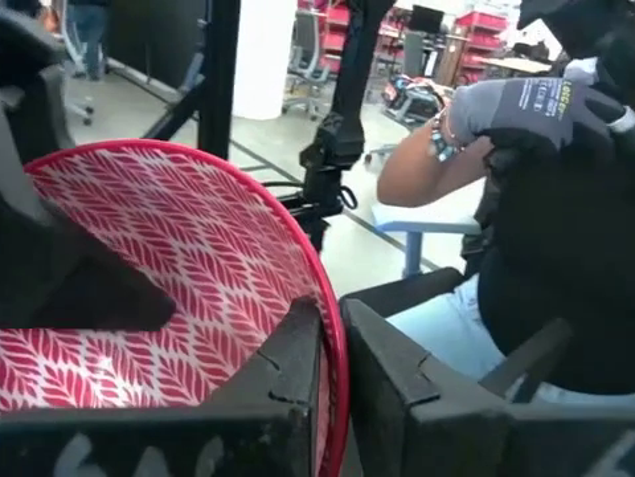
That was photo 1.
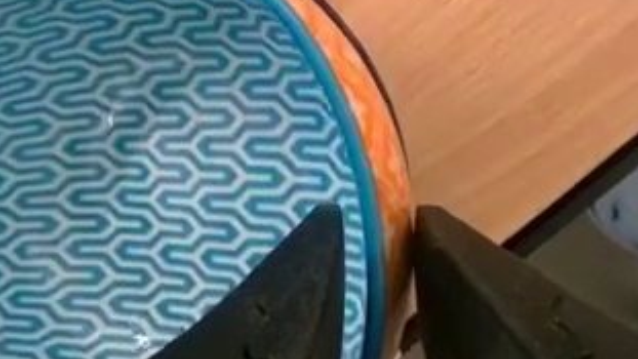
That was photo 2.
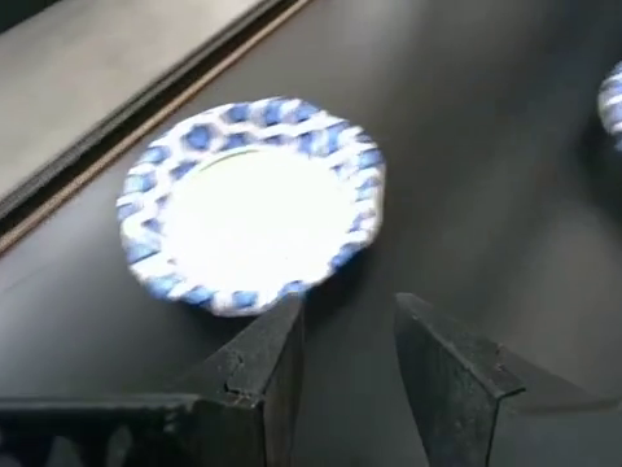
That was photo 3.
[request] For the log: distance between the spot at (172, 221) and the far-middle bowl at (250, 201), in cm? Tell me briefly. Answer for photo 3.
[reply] About 6.1 cm apart.
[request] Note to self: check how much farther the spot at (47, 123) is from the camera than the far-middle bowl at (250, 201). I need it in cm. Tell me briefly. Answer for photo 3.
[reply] by 137.6 cm
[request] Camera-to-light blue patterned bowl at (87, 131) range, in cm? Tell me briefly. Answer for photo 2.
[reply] Depth: 14.8 cm.
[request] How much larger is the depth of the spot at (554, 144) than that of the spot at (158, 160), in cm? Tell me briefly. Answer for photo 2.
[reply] Roughly 4.3 cm farther from the camera.
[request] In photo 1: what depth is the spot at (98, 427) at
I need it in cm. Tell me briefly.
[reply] Depth: 3.3 cm.
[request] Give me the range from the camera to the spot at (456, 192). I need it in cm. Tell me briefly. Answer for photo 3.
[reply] Around 33.2 cm.
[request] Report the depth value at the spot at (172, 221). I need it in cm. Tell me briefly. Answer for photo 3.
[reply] Looks like 31.5 cm.
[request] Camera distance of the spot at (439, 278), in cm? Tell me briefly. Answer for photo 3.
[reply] Close to 29.5 cm.
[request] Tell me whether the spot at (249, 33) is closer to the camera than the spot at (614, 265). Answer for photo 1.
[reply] No
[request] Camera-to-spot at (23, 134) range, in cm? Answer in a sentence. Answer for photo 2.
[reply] It's about 14.7 cm away.
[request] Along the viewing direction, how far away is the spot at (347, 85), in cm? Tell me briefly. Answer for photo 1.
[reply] About 64.1 cm.
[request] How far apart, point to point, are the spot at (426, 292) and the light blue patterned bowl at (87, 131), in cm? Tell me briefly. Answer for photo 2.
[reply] approx 9.0 cm
